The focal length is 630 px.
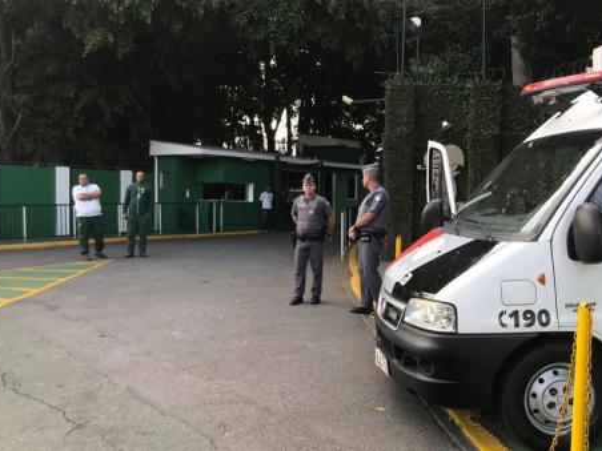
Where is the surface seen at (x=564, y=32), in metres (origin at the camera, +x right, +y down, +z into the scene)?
(7.05, -5.18, 16.39)

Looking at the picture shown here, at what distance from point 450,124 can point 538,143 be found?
24.6 ft

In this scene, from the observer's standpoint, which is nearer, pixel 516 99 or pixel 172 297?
pixel 172 297

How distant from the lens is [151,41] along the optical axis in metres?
21.6

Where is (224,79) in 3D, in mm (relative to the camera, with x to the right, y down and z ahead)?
(-3207, -6164, 26542)

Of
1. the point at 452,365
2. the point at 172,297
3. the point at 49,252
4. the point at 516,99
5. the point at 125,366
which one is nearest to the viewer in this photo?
the point at 452,365

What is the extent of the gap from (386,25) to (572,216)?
16.5 m

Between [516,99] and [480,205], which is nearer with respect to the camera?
[480,205]

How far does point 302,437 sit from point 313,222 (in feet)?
14.5

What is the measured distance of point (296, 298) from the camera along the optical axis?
28.2 feet

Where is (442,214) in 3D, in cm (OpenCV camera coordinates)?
(121, -9, 529)

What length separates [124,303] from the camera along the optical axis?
8.73m

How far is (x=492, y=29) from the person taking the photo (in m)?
17.8

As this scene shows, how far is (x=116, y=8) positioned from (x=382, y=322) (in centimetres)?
1524

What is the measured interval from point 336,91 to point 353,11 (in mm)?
11278

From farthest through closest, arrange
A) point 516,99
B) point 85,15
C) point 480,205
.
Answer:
1. point 85,15
2. point 516,99
3. point 480,205

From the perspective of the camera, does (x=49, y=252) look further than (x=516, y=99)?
Yes

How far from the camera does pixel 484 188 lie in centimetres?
500

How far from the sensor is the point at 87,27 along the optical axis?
18.0 m

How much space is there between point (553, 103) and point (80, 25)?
53.1 ft

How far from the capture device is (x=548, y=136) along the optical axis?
468 centimetres

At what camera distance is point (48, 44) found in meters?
19.9

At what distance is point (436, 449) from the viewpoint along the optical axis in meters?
4.00
